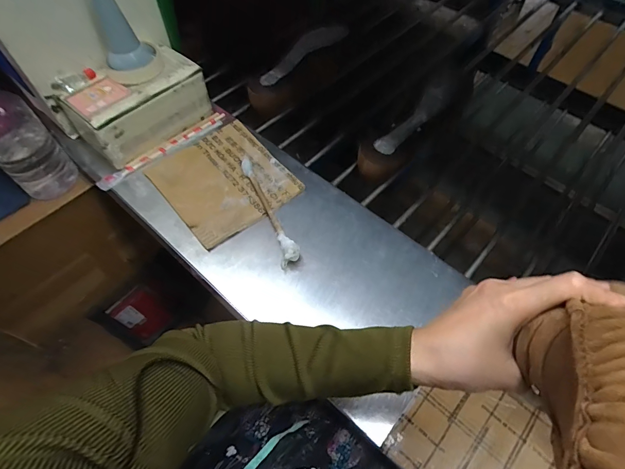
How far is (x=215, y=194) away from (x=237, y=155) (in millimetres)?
93

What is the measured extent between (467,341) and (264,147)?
467 millimetres

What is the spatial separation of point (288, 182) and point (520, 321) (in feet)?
1.31

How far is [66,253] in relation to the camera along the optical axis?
75.2 centimetres

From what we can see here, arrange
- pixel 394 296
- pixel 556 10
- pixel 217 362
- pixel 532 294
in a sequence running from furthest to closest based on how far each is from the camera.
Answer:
1. pixel 556 10
2. pixel 394 296
3. pixel 217 362
4. pixel 532 294

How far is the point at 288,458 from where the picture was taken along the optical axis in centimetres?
40.8

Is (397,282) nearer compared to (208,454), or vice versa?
(208,454)

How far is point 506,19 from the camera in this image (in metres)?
1.08

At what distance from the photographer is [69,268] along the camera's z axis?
30.75 inches

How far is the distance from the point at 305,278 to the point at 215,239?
0.14 m

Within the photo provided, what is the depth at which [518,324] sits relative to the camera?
0.842ft

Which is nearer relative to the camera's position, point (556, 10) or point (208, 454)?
point (208, 454)

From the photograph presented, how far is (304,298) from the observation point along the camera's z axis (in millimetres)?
483

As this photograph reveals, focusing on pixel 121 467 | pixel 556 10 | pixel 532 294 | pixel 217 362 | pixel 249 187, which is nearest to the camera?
pixel 121 467

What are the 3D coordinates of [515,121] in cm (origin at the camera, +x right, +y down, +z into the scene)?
(59.8, -33.1, 110.2)

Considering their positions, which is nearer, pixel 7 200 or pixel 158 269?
pixel 7 200

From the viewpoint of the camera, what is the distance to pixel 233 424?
448 millimetres

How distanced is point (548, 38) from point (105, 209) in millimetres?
1228

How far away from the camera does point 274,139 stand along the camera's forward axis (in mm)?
723

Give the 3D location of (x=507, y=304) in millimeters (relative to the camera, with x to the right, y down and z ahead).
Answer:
(133, 48, 256)

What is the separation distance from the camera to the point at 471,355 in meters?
0.26

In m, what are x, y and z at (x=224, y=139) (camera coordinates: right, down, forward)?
(-0.149, -0.160, 0.633)

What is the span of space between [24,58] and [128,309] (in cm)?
65.3
